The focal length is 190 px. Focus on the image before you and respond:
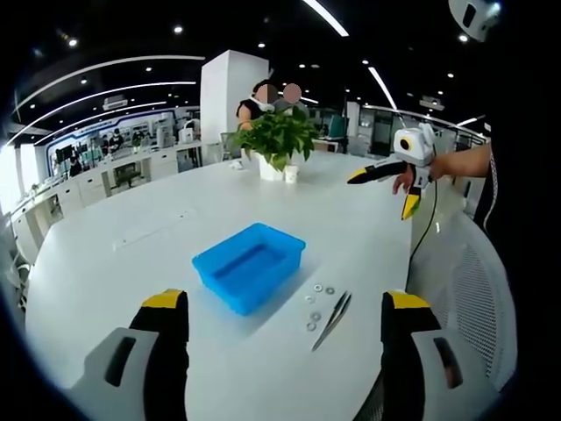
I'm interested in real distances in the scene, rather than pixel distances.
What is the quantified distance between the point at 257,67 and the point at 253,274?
3.93m

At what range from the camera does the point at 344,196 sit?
68.4 cm

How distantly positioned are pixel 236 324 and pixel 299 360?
0.333 feet

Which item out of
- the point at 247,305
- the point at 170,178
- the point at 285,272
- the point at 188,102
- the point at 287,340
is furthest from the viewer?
the point at 188,102

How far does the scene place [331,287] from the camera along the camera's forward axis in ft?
0.96

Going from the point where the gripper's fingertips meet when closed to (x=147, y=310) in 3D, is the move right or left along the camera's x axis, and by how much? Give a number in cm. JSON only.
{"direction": "left", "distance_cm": 7.5}

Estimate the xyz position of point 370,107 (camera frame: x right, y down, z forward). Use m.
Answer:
(2.692, -3.232, 4.661)

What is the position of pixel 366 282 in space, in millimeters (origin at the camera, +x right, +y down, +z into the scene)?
(151, 131, 296)

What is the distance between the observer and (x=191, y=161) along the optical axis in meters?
3.47

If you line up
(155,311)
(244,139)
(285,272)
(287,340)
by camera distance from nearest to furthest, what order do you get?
(155,311) → (287,340) → (285,272) → (244,139)

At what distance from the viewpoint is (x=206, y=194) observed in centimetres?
66.4

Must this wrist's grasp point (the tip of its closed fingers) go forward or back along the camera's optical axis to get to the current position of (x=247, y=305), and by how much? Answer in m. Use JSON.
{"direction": "forward", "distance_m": 0.115}

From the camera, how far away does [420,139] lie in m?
0.25

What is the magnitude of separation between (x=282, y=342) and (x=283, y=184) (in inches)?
25.21

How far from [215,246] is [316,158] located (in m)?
1.25

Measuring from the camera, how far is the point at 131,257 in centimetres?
31.3

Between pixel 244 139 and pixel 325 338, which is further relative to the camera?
pixel 244 139

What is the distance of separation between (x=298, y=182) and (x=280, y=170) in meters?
0.12

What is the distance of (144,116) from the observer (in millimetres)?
3514

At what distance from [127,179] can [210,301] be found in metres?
3.69

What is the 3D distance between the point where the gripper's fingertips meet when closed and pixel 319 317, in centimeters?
16.5

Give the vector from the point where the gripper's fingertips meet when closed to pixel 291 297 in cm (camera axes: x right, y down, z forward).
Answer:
(0.9, 8.0, 15.8)

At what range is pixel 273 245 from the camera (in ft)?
1.21

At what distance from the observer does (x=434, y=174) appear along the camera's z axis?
27.1 centimetres

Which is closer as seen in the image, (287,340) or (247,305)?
(287,340)

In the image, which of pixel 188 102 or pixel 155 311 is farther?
pixel 188 102

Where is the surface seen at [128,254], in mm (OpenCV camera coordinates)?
(-373, 105, 319)
